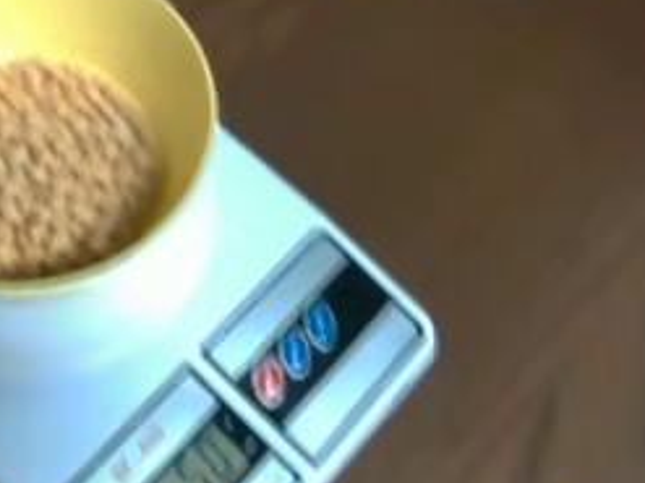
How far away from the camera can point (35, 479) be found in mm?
257

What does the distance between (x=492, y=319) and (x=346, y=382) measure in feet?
0.245

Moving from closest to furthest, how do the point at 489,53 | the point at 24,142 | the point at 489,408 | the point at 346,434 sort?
1. the point at 24,142
2. the point at 346,434
3. the point at 489,408
4. the point at 489,53

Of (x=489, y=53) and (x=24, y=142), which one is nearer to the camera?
(x=24, y=142)

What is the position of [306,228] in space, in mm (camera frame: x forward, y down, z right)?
(319, -5, -7)

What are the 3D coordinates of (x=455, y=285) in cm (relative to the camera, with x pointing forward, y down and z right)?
(35.2, 1.8, 5.0)

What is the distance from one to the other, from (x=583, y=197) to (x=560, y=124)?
36 mm

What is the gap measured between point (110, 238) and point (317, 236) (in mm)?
84

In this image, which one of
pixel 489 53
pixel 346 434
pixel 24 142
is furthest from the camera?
pixel 489 53

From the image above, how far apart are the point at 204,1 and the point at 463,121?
0.124m

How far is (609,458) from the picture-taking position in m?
0.340

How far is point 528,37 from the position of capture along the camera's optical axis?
1.365ft

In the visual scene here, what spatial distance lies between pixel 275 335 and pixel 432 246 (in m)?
0.087

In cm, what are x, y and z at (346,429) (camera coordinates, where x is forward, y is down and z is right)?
(30.1, 6.5, 0.7)

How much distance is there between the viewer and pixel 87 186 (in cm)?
27.1

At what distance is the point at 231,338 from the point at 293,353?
2.3 cm

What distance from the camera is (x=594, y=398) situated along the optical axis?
349mm

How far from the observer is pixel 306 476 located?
0.290 meters

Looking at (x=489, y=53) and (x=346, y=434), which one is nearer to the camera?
(x=346, y=434)

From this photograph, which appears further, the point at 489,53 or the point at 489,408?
the point at 489,53

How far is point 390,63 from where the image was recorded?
0.390m

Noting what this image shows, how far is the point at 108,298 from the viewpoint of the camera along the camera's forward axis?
0.268 m

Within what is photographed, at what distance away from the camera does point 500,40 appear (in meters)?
0.411
